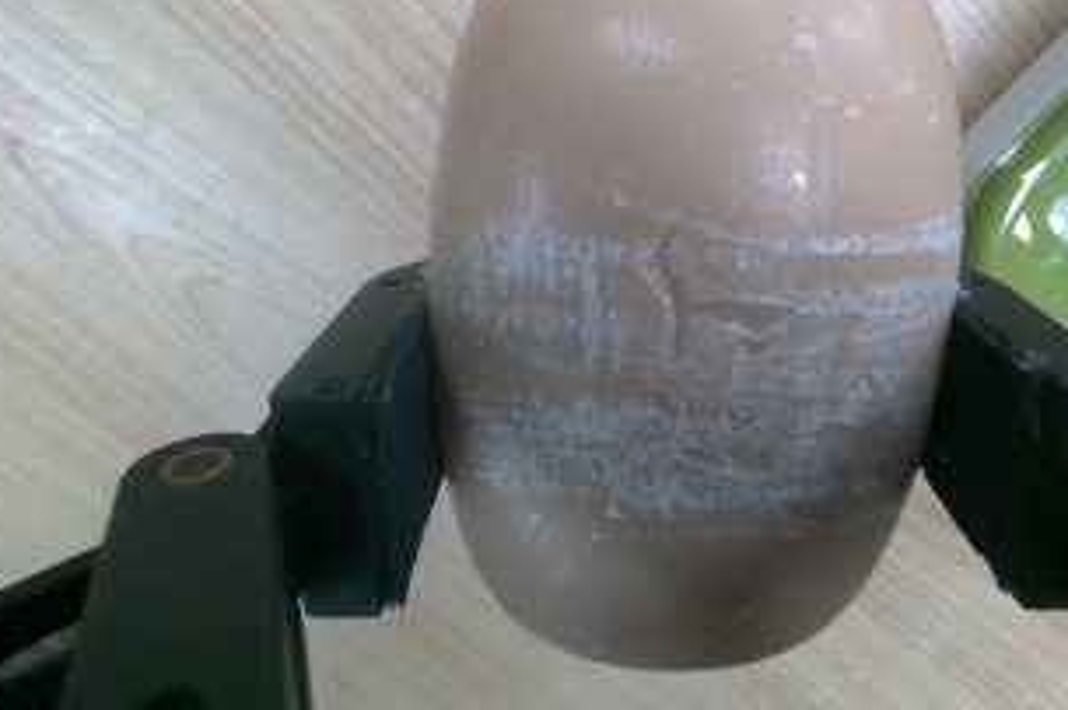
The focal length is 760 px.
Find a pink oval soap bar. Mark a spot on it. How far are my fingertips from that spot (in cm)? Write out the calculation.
Where the fingertips would meet: at (692, 348), depth: about 11.2 cm
Pink oval soap bar: at (698, 183), depth: about 6.9 cm
Forward = object depth - fingertip depth = 6.9 - 11.2 = -4.3 cm
Right of the fingertips: about -0.3 cm
Down from the fingertips: about -1.8 cm
Total distance = sqrt(forward^2 + right^2 + down^2) = sqrt((-4.3)^2 + (-0.3)^2 + (-1.8)^2) = 4.7 cm
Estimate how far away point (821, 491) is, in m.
0.079
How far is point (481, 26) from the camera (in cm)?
7.7
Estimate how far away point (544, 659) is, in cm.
20.9
